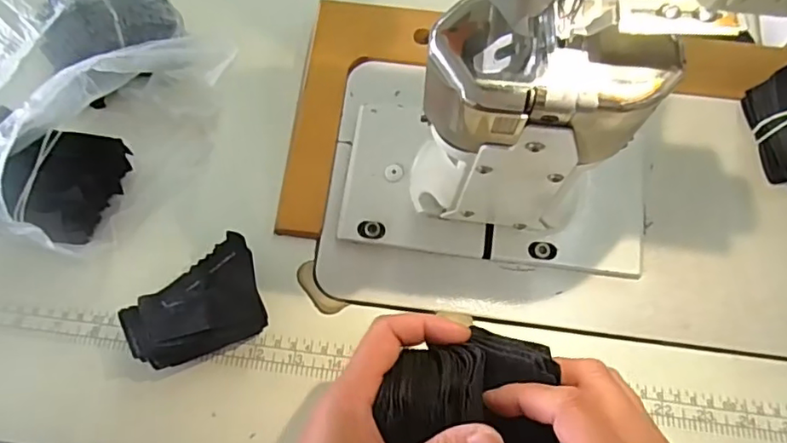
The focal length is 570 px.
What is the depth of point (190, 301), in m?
0.339
